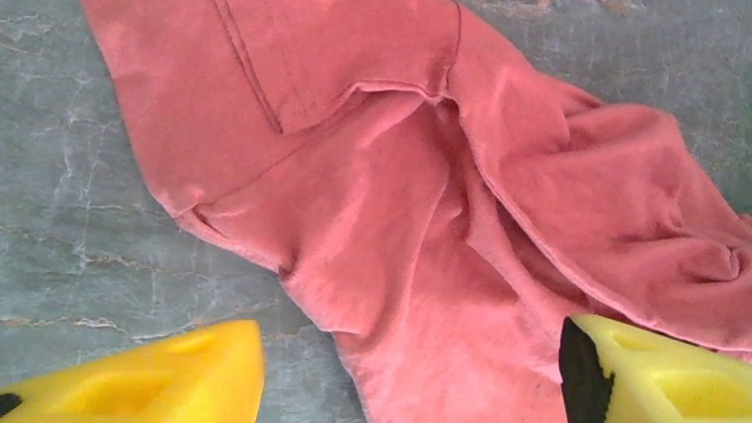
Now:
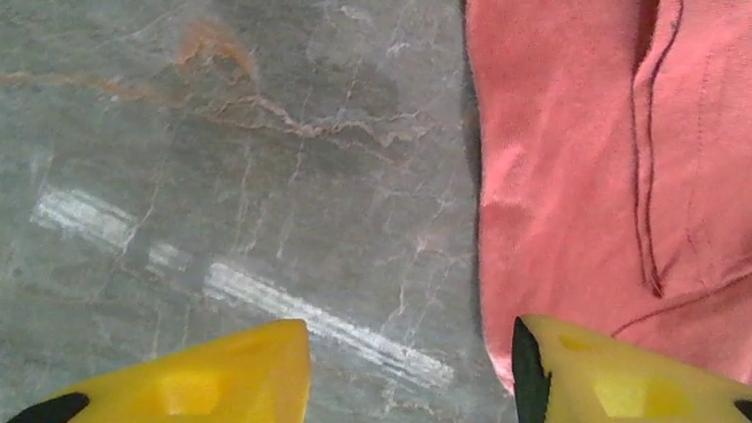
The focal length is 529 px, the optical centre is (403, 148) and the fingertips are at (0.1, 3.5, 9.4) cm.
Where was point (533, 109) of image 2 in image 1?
[125, 1]
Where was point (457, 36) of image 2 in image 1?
out of view
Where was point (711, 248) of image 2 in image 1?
[310, 91]
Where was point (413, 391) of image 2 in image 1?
[103, 246]
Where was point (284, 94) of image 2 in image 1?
out of view
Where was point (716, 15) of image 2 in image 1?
out of view
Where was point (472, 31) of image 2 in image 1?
out of view
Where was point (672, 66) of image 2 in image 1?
out of view
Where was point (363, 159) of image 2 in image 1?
[0, 52]
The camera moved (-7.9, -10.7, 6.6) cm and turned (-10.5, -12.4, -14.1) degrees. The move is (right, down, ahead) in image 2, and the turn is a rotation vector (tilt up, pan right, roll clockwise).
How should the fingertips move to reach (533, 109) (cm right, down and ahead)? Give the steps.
Same point in image 1: (125, 1)
Lens distortion: small
Corrected for the turn = (125, 1) rotated by (10.5, 12.4, 14.1) degrees = (296, -144)
Parallax in y = -144 − 109 = -253 px
Pixels from centre = -144 − 148 = -292 px
Depth = (focal length × move down − pixels from centre × move ahead) / parallax = (529 × (-10.7) − (-292) × 6.6) / (-253) = (-5660.3 − (-1927.2)) / (-253) = -3733.1 / (-253) = 14.8 cm
Right of the camera = (x − centre x) × depth / focal length = (533 − 403) × 14.8 / 529 = 3.6 cm
Down from the camera = (y − centre y) × depth / focal length = (109 − 148) × 14.8 / 529 = -1.1 cm
Offset = (right, down, depth) − fingertips = (3.6, -1.1, 14.8) − (0.1, 3.5, 9.4) = (3.5, -4.6, 5.4) cm
Between the fingers? no
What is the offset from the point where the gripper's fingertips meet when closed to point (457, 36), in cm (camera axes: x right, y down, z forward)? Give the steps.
Same point in image 1: out of view, so can't triangulate
Depth by eye ≈ 14.0 cm
Right of the camera = (x − centre x) × depth / focal length = (457 − 403) × 14.0 / 529 = 1.4 cm
Down from the camera = (y − centre y) × depth / focal length = (36 − 148) × 14.0 / 529 = -3.0 cm
Offset = (right, down, depth) − fingertips = (1.4, -3.0, 14.0) − (0.1, 3.5, 9.4) = (1.3, -6.5, 4.6) cm
Between the fingers? no
